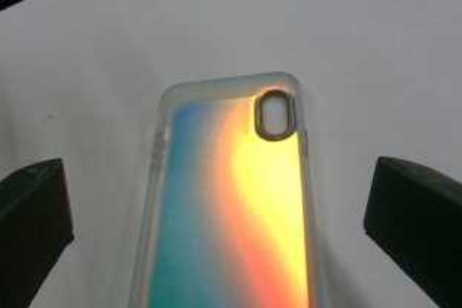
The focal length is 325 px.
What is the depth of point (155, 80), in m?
0.201
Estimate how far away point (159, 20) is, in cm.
23.2
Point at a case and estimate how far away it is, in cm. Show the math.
Location: (237, 238)
Edges: (143, 213), (311, 213)
Apparent span = 311 - 143 = 168 px
Actual span ~ 7.7 cm
Distance from the camera = focal length * actual span / apparent span = 325 * 7.7 / 168 = 14.9 cm
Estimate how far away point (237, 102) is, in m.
0.179
